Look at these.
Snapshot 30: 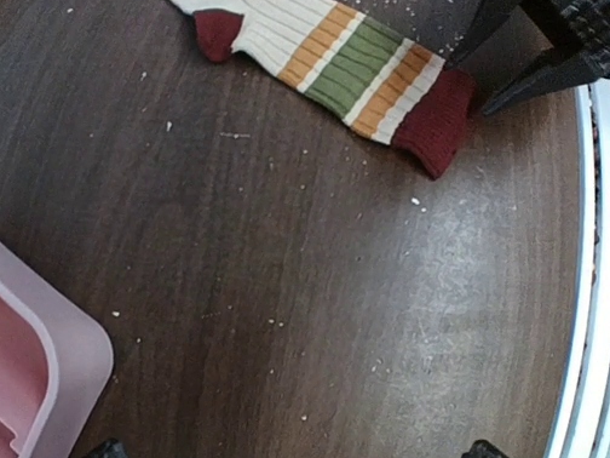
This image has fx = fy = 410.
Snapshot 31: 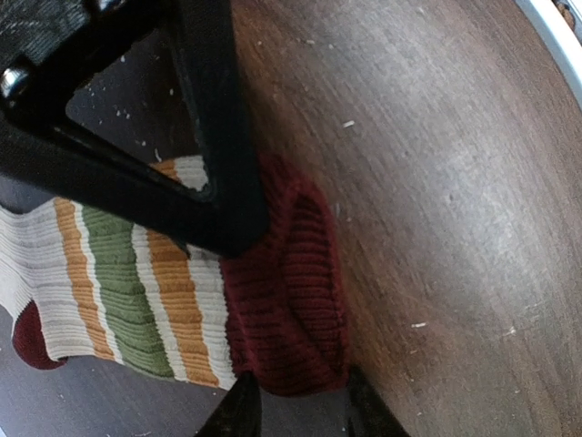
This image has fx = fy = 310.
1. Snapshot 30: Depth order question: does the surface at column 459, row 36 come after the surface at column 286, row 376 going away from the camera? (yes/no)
yes
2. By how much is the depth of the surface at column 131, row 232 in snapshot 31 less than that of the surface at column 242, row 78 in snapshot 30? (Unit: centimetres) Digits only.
15.6
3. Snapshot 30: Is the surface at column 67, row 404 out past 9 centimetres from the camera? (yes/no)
yes
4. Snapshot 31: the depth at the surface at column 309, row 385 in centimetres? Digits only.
9.0
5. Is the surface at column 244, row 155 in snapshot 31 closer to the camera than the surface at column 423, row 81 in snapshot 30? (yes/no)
yes
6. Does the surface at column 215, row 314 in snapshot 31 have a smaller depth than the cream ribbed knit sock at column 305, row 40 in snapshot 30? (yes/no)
yes
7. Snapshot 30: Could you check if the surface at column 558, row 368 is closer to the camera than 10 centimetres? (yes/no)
no
